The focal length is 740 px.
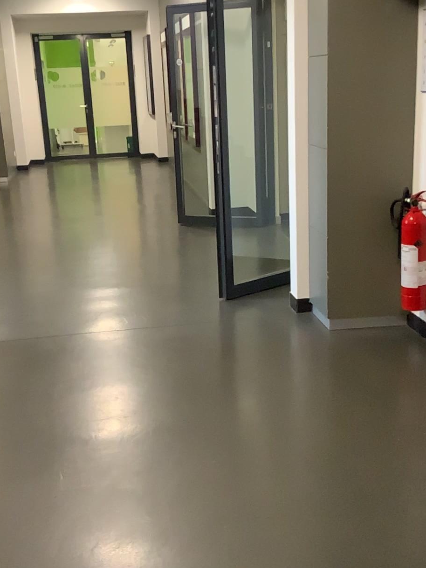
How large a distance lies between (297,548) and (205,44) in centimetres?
338

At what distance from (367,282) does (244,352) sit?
860 mm

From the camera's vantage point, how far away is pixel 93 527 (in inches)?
103

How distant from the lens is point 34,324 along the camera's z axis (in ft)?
15.6

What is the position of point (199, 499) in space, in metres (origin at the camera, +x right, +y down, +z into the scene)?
(-0.05, 0.79, 2.76)

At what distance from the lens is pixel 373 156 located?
4.21 m

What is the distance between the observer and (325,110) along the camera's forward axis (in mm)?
4142

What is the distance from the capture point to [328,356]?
413 centimetres

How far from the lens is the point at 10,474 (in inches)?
117

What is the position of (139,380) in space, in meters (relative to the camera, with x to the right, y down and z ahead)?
(-0.38, 0.50, 3.85)

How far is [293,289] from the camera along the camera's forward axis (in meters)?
4.91

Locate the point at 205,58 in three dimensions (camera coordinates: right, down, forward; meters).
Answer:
(-0.05, -1.46, 4.81)

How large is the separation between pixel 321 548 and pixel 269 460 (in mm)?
595

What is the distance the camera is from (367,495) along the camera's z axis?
8.99ft

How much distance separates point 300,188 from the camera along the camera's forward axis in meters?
4.50
